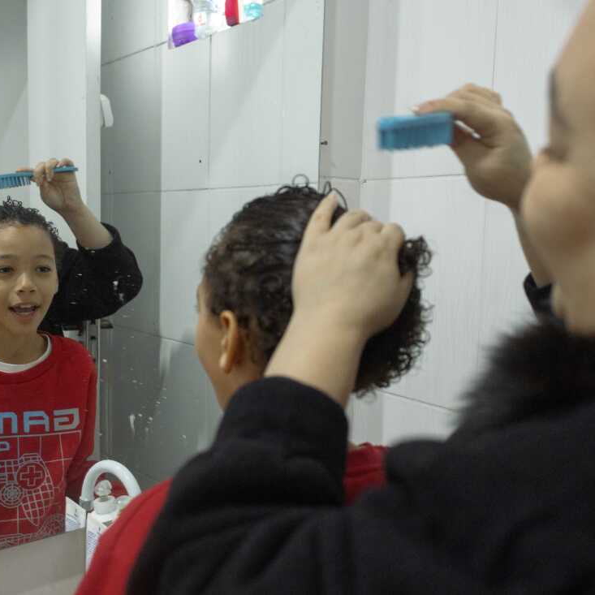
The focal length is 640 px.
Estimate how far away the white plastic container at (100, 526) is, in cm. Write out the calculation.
Edge pixels: (111, 482), (87, 566)
Actual span ≈ 13.9 cm
Span in the image = sqrt((111 - 87)^2 + (566 - 482)^2) = 87 px
Depth = focal length * actual span / span in the image = 640 * 13.9 / 87 = 102.3 cm
